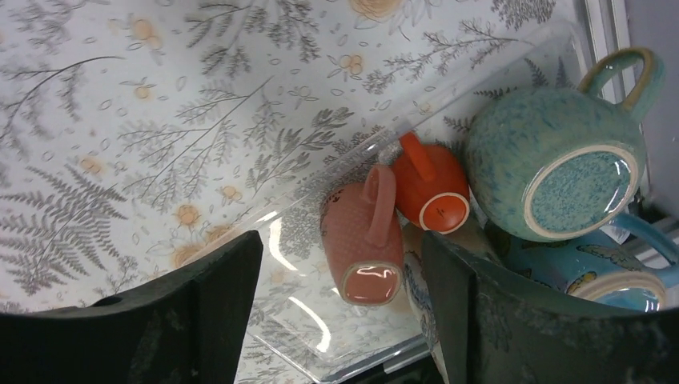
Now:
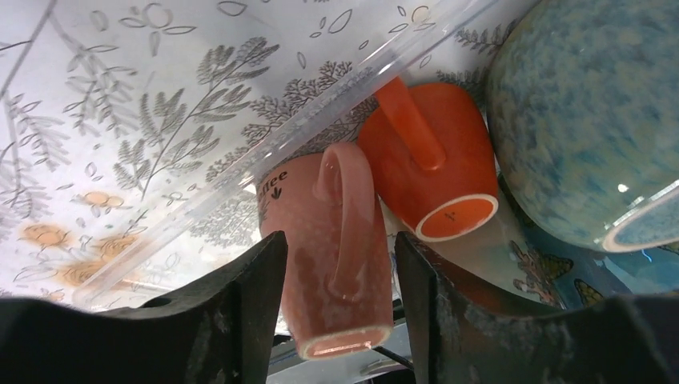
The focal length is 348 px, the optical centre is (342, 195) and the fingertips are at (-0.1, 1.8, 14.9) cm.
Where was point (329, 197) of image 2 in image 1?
[369, 199]
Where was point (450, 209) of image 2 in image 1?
[440, 206]
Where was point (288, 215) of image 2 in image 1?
[343, 207]
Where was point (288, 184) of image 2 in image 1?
[344, 194]
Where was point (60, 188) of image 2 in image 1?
[215, 179]
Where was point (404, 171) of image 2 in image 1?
[415, 187]
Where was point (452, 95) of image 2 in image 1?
[444, 152]
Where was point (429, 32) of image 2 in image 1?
[429, 116]
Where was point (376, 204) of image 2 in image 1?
[395, 206]
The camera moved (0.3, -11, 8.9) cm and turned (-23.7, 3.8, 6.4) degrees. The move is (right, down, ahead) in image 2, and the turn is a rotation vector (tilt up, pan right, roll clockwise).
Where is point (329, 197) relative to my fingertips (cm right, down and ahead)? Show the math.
Same point in image 1: (369, 199)
Lens distortion: small
Corrected for the turn = (369, 199) rotated by (23.7, -3.8, -6.4) degrees = (339, 45)
Disparity in y = 45 - 197 = -152 px
Pixels from centre = 45 - 195 = -150 px
Depth = (focal length · move down - pixels from centre · move ahead) / disparity = (348 · (-11) - (-150) · 8.9) / (-152) = (-3828 - (-1335)) / (-152) = -2493 / (-152) = 16.4 cm
Right of the camera = (x - centre x) · depth / focal length = (329 - 342) · 16.4 / 348 = -0.6 cm
Down from the camera = (y - centre y) · depth / focal length = (197 - 195) · 16.4 / 348 = 0.1 cm
Offset = (right, down, depth) - fingertips = (-0.6, 0.1, 16.4) - (-0.1, 1.8, 14.9) = (-0.5, -1.7, 1.5) cm
Would closing now pinch that exact spot? no
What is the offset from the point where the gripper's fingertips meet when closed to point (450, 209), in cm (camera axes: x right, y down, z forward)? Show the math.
Same point in image 1: (440, 206)
Lens distortion: small
Corrected for the turn = (440, 206) rotated by (23.7, -3.8, -6.4) degrees = (414, 46)
Disparity in y = 46 - 209 = -163 px
Pixels from centre = 46 - 195 = -149 px
Depth = (focal length · move down - pixels from centre · move ahead) / disparity = (348 · (-11) - (-149) · 8.9) / (-163) = (-3828 - (-1326.1)) / (-163) = -2501.9 / (-163) = 15.3 cm
Right of the camera = (x - centre x) · depth / focal length = (450 - 342) · 15.3 / 348 = 4.7 cm
Down from the camera = (y - centre y) · depth / focal length = (209 - 195) · 15.3 / 348 = 0.6 cm
Offset = (right, down, depth) - fingertips = (4.7, 0.6, 15.3) - (-0.1, 1.8, 14.9) = (4.8, -1.2, 0.4) cm
Would closing now pinch that exact spot? maybe
